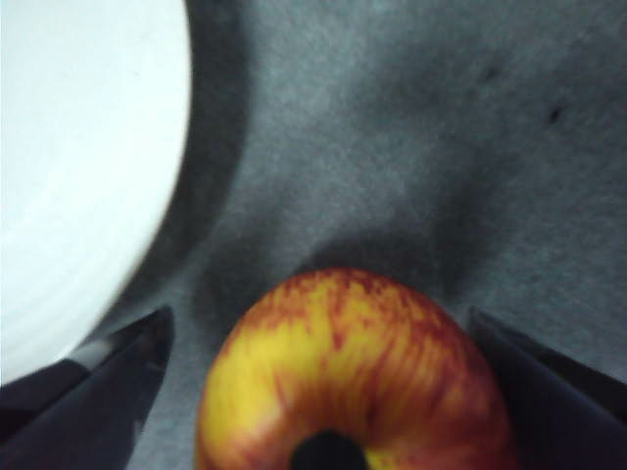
<question>For the plate at (96, 72) to end up at the apple, does it shift right or left?
[1] left
[2] right</question>
<answer>2</answer>
<question>To get to the plate at (96, 72), does the apple need to travel up or down in the frame?
[1] down
[2] up</question>
<answer>2</answer>
<question>Say the robot moves its gripper 49 mm forward in the direction it's pointing. Would the fingertips end up past where they'd be level with the plate at (96, 72)?
[1] No
[2] Yes</question>
<answer>2</answer>
